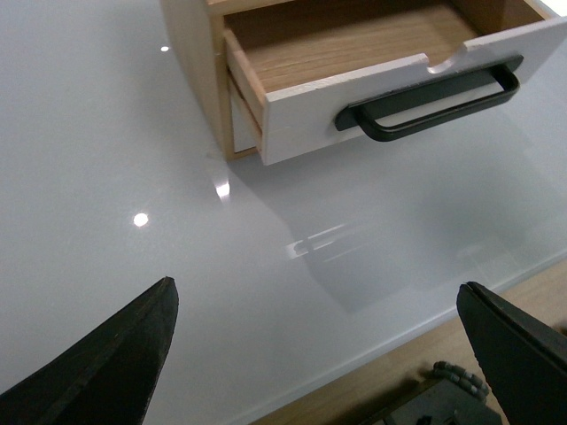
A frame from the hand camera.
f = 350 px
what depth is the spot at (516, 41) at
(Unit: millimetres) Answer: 306 mm
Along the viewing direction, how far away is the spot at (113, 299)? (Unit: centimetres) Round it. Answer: 36 cm
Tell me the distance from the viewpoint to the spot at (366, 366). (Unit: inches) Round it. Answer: 14 in
